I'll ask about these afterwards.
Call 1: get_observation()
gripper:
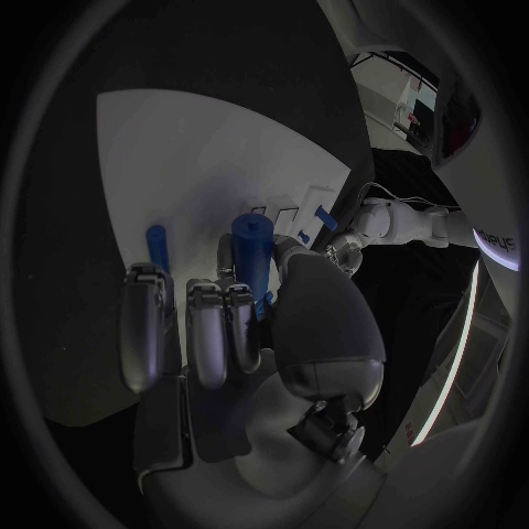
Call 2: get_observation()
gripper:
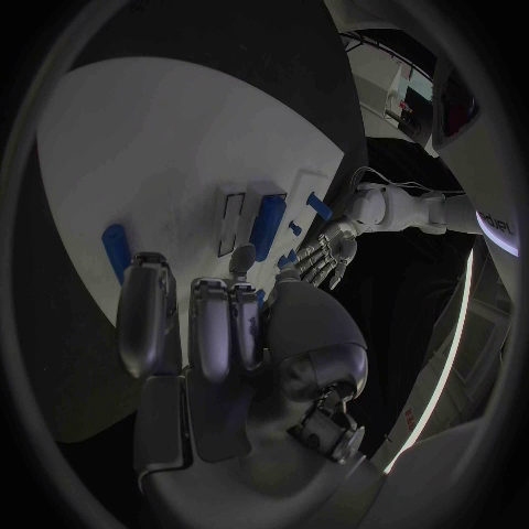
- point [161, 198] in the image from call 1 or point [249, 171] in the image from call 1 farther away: point [249, 171] in the image from call 1
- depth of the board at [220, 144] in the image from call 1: 83 millimetres
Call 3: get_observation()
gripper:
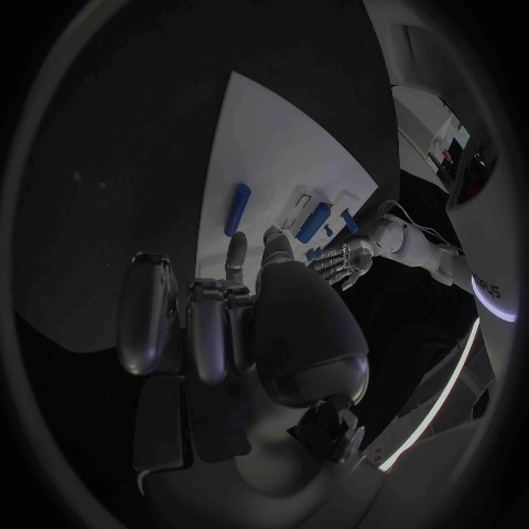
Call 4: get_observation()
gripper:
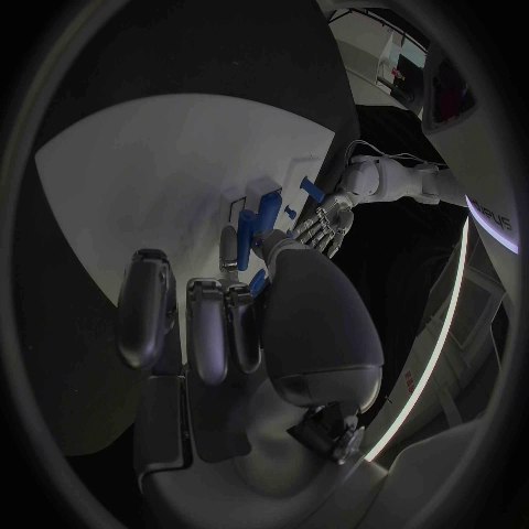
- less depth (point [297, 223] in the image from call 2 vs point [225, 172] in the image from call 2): point [225, 172] in the image from call 2
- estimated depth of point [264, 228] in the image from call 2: 140 millimetres
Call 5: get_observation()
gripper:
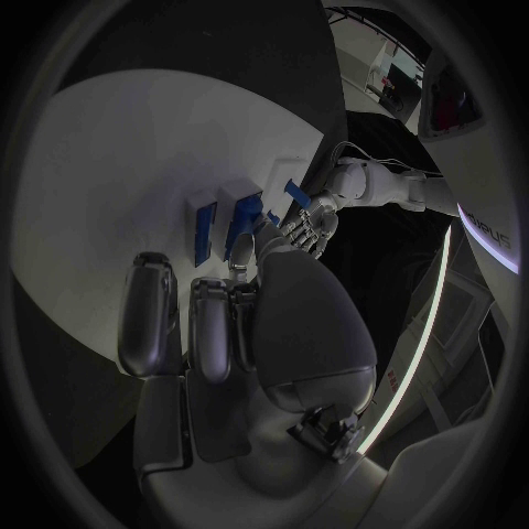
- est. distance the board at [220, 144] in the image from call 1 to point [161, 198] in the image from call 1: 46 millimetres
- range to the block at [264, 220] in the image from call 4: 149 millimetres
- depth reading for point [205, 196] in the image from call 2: 98 millimetres
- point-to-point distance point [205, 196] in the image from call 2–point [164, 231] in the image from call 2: 35 millimetres
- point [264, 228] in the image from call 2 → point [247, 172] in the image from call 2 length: 46 millimetres
